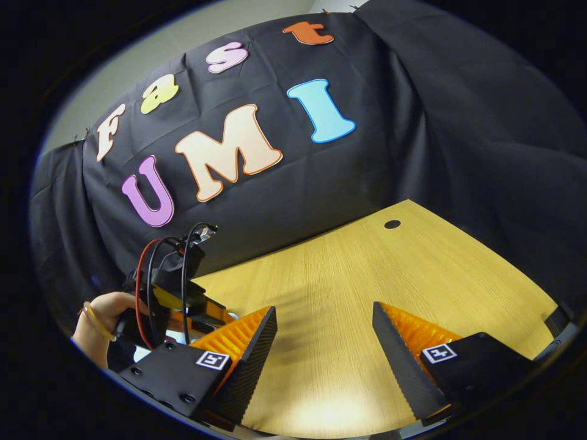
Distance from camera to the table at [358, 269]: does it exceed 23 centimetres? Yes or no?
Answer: yes
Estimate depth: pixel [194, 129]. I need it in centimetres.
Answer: Pixel [194, 129] sits 68.2 centimetres from the camera.
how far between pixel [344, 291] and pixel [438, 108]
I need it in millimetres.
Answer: The direct distance between pixel [344, 291] and pixel [438, 108] works out to 934 millimetres.
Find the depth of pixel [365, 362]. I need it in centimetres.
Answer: The depth of pixel [365, 362] is 24.0 centimetres.
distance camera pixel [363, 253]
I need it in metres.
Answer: From the viewpoint of this photo, pixel [363, 253] is 0.564 metres away.
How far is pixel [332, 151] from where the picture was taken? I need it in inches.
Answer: The camera is separated from pixel [332, 151] by 27.8 inches.
